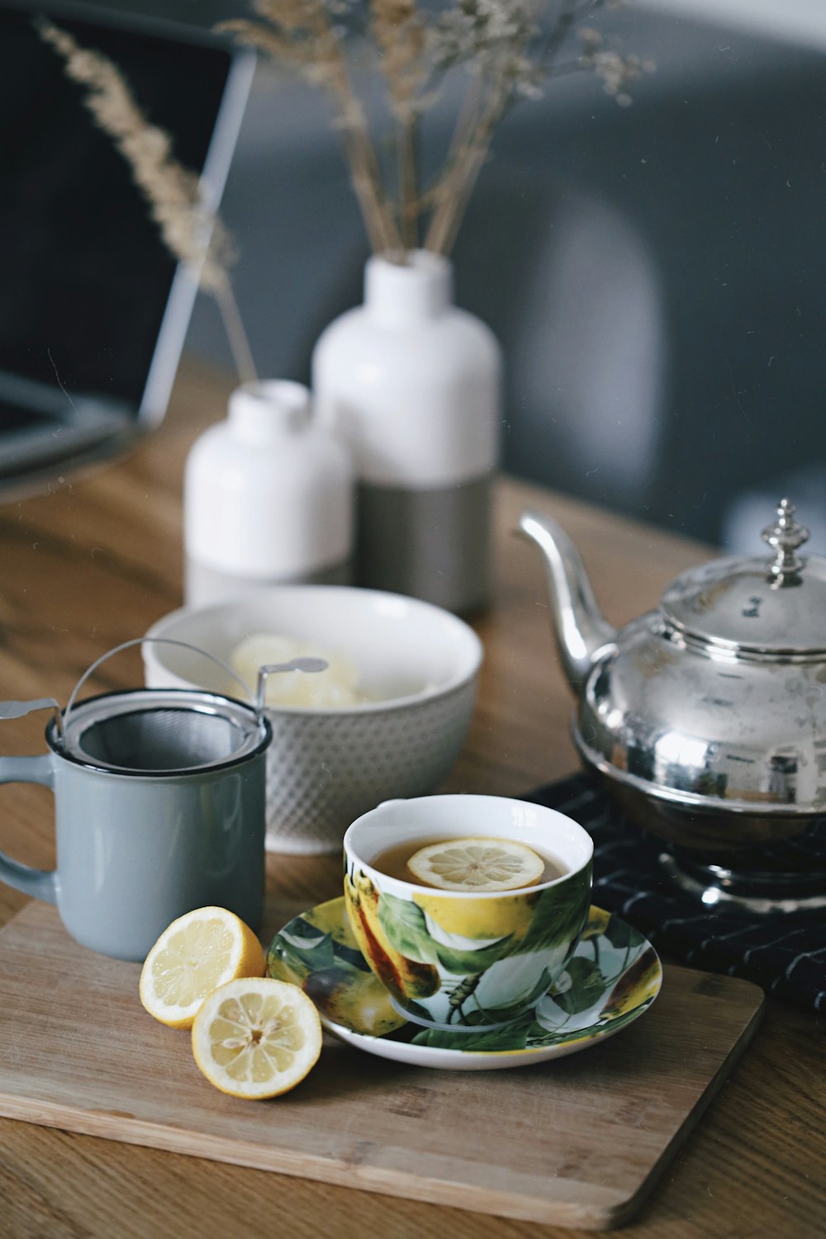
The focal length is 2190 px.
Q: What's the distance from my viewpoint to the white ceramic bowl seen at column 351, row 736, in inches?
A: roughly 37.3 in
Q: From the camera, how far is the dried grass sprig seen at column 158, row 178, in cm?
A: roughly 114.5 cm
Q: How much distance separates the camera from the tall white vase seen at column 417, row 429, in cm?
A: roughly 121.4 cm
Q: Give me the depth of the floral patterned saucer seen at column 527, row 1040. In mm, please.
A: roughly 815 mm
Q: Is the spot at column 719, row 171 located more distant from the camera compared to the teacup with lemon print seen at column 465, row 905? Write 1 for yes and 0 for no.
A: 1
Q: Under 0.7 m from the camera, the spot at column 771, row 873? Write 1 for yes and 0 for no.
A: 0
